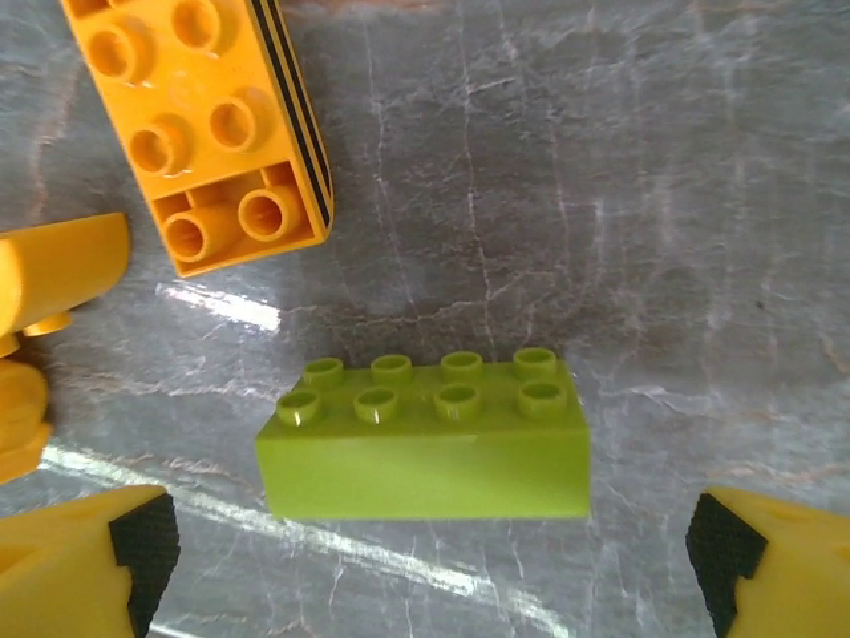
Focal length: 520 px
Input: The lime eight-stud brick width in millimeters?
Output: 33
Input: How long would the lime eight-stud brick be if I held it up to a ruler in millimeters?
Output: 63
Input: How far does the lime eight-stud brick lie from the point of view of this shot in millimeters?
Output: 95
